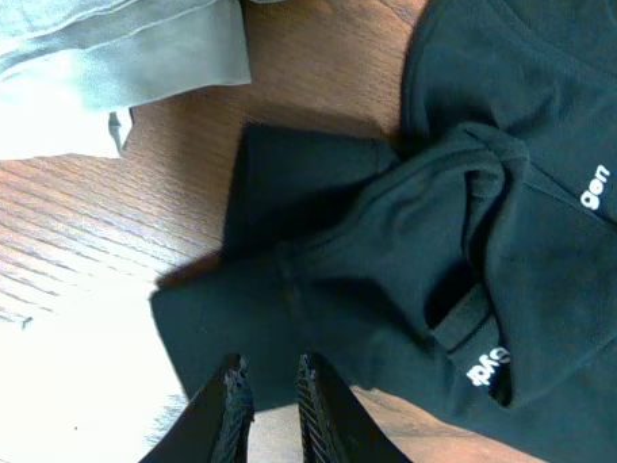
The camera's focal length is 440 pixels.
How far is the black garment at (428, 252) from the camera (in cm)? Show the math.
True size ≈ 20.9 cm
Endpoints: (428, 8), (428, 409)
Apparent size = 409 - 8 = 401 px
Distance = focal length * true size / apparent size = 440 * 20.9 / 401 = 22.9 cm
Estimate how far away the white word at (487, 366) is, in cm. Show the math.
True size ≈ 2.4 cm
Endpoints: (473, 382), (504, 349)
Apparent size = sqrt((504 - 473)^2 + (382 - 349)^2) = 45 px
Distance = focal length * true size / apparent size = 440 * 2.4 / 45 = 23.5 cm
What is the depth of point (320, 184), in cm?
21.7
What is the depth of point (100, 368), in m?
0.20
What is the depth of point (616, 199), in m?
0.26
